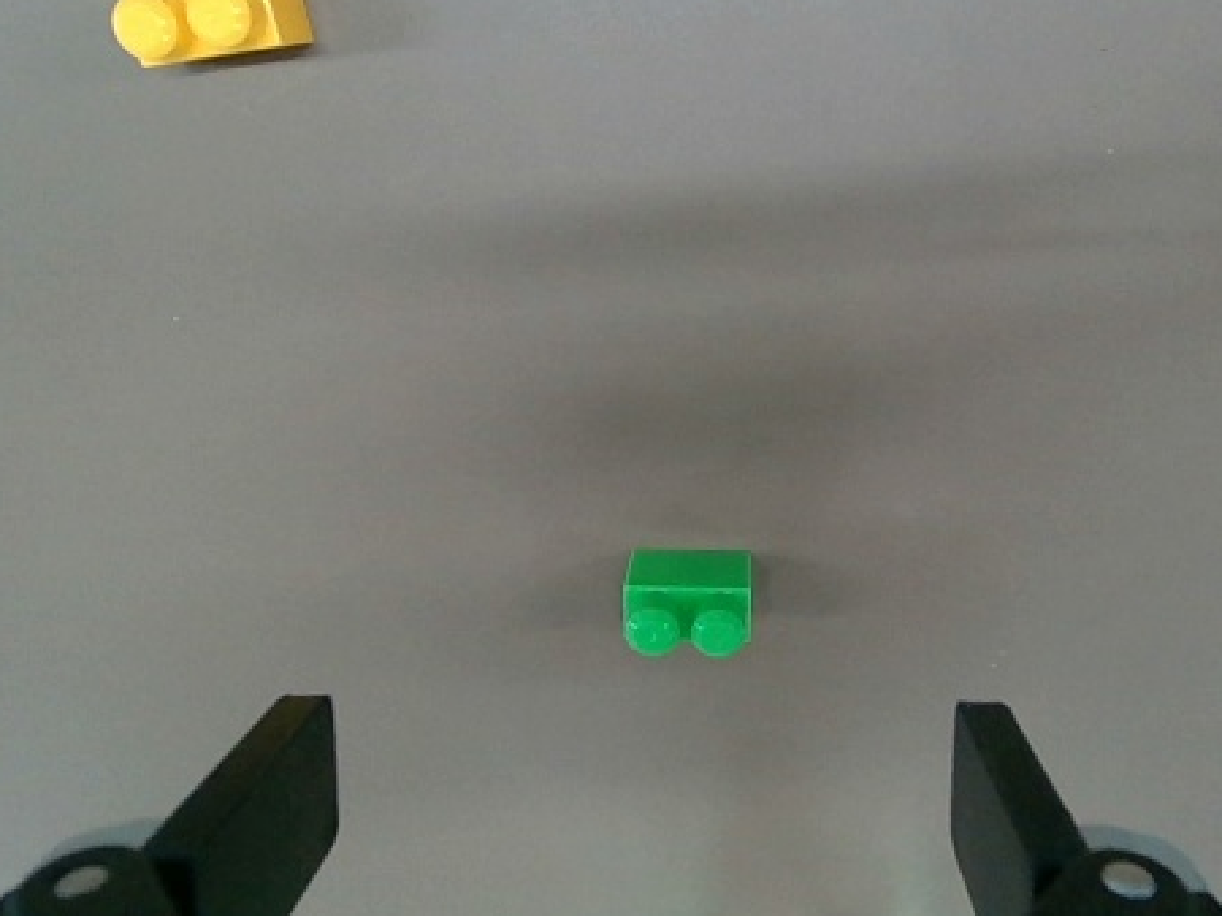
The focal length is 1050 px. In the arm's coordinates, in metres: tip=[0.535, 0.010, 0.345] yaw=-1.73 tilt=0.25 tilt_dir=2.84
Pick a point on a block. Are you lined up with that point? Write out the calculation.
Block: at (247, 12)
Where the gripper would land: (716, 220)
Error right in the image: about -0.192 m
Error up in the image: about 0.100 m
Image right, in the arm's axes = (cos(yaw), sin(yaw)) = (cos(-1.73), sin(-1.73)) = (-0.159, -0.987)
Image up, in the arm's axes = (-sin(yaw), cos(yaw)) = (0.987, -0.159)
Move = error right * image right + error up * image up = -0.192 * (-0.159, -0.987) + 0.100 * (0.987, -0.159) = (0.129, 0.174) m
Target = tip + move = (0.535, 0.010) + (0.129, 0.174) = (0.664, 0.184) m
Length of the move = sqrt(0.129^2 + 0.174^2) = 0.217 m
Lined up (within 0.02 m)? 0.217 >= 0.02, so no
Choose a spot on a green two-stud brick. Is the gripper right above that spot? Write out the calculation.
Green two-stud brick: at (681, 594)
Where the gripper would land: (716, 220)
Error right in the image: about -0.020 m
Error up in the image: about -0.176 m
Image right, in the arm's axes = (cos(yaw), sin(yaw)) = (cos(-1.73), sin(-1.73)) = (-0.159, -0.987)
Image up, in the arm's axes = (-sin(yaw), cos(yaw)) = (0.987, -0.159)
Move = error right * image right + error up * image up = -0.020 * (-0.159, -0.987) + (-0.176) * (0.987, -0.159) = (-0.171, 0.048) m
Target = tip + move = (0.535, 0.010) + (-0.171, 0.048) = (0.364, 0.058) m
Length of the move = sqrt((-0.171)^2 + 0.048^2) = 0.178 m
Lined up (within 0.02 m)? 0.178 >= 0.02, so no
